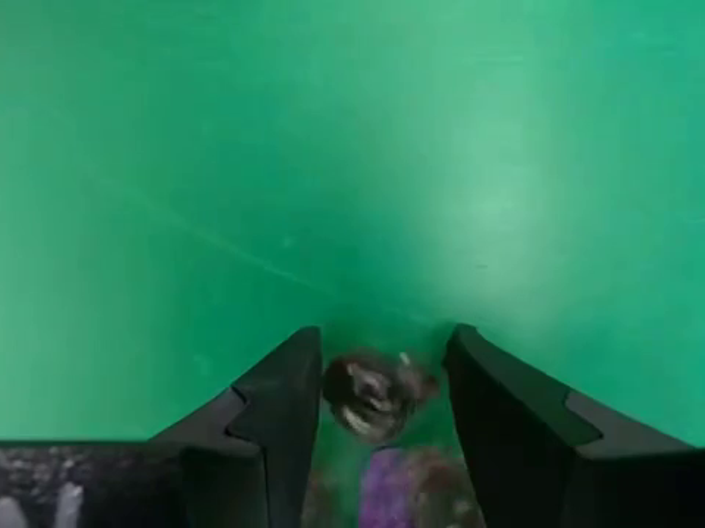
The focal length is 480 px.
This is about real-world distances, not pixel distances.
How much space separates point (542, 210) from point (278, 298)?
6.6cm

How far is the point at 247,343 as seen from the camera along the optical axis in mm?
114

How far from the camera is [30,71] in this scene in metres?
0.114

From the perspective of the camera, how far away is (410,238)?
0.114 metres

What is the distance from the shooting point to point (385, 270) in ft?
0.373

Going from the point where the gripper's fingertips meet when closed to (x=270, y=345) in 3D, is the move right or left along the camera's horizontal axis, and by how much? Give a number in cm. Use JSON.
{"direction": "left", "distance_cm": 2.7}

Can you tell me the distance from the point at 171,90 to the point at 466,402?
0.320 feet

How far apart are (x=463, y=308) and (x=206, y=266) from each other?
62mm

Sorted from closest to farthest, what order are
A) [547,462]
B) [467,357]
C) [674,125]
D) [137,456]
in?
[137,456]
[547,462]
[467,357]
[674,125]

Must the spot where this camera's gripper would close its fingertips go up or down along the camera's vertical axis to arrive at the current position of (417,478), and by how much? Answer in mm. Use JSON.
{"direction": "down", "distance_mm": 32}

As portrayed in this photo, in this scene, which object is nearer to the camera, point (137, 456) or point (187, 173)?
point (137, 456)

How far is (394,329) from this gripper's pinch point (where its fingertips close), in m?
0.006

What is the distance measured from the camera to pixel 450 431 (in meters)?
0.113

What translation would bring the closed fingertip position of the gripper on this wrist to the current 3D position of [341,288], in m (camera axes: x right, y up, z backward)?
(-0.010, 0.013, -0.004)

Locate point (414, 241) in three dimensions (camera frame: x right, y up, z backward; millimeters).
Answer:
(15, 5, -113)

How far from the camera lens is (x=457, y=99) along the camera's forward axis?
0.371ft

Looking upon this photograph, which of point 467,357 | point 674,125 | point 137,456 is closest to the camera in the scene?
point 137,456

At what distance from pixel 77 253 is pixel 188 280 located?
0.029 meters

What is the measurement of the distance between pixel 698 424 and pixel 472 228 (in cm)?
7.0

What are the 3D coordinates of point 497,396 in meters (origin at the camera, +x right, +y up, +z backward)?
(0.023, -0.021, -0.076)

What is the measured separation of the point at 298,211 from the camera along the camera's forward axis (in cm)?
11.4

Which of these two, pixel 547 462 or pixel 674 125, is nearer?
pixel 547 462

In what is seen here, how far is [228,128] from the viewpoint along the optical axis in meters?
0.114

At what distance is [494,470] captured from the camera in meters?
0.079

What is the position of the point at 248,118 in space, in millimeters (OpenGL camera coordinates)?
(-25, 35, -114)

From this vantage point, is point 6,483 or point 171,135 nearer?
point 6,483
